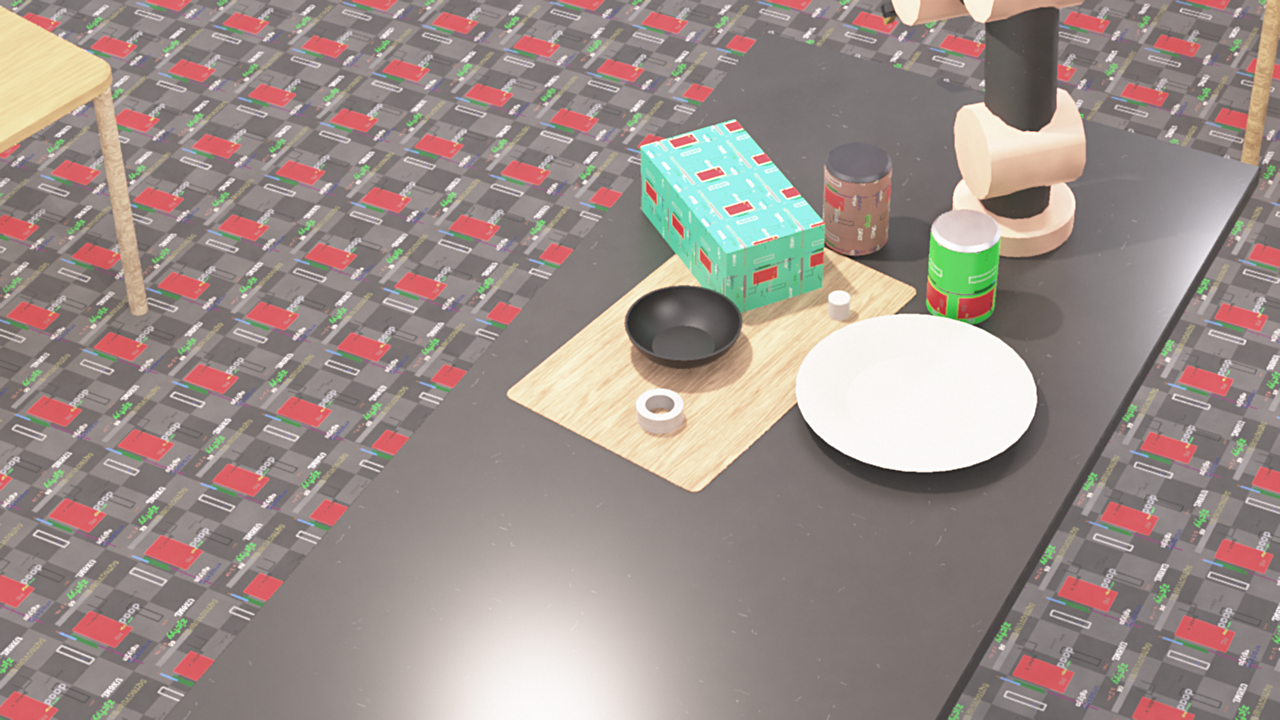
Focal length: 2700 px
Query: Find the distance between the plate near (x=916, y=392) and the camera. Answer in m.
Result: Looks like 2.85 meters.
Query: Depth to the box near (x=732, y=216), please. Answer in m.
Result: Close to 2.94 meters.
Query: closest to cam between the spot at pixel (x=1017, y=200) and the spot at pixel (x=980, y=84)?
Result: That would be the spot at pixel (x=1017, y=200).
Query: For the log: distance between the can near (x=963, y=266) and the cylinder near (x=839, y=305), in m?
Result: ~0.14 meters
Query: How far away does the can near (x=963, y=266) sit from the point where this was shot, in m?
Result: It's about 2.88 meters away.
